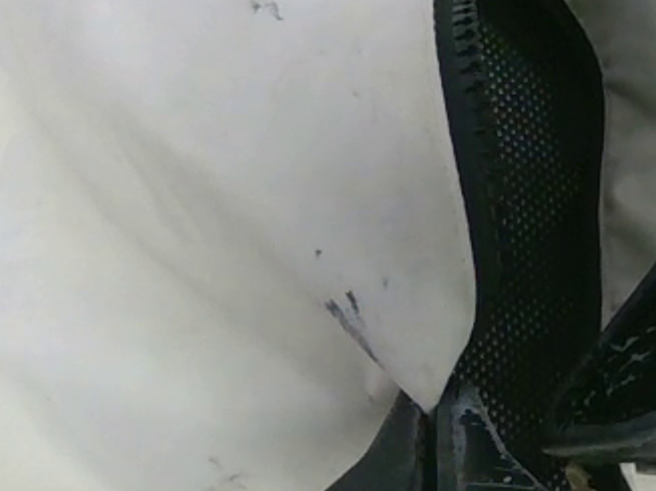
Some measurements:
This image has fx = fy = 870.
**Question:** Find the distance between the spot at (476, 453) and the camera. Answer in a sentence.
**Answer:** The spot at (476, 453) lies at roughly 106mm from the camera.

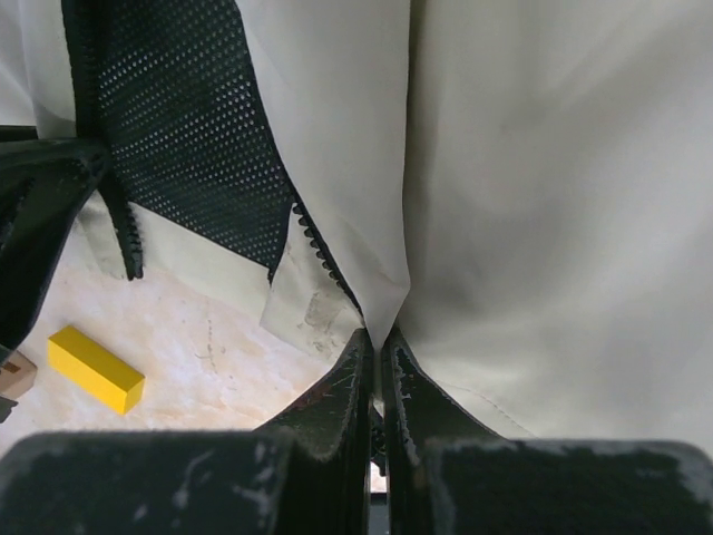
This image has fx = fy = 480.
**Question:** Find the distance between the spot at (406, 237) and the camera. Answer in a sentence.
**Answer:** The spot at (406, 237) lies at roughly 151mm from the camera.

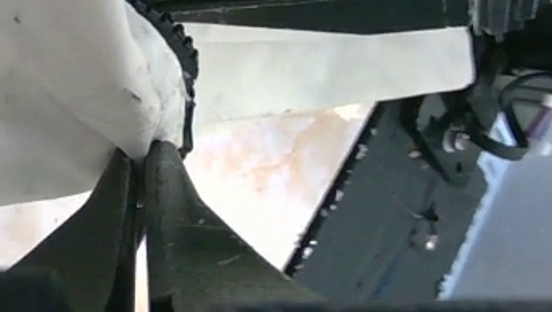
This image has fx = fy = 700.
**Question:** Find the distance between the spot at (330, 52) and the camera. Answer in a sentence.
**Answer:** The spot at (330, 52) lies at roughly 275mm from the camera.

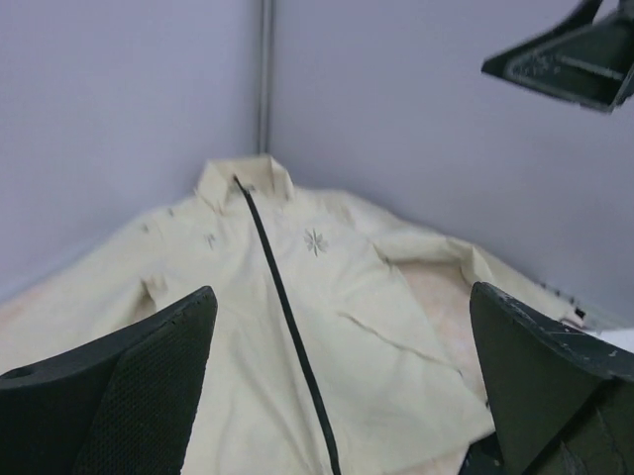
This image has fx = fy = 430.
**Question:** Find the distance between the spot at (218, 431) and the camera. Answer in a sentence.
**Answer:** The spot at (218, 431) lies at roughly 567mm from the camera.

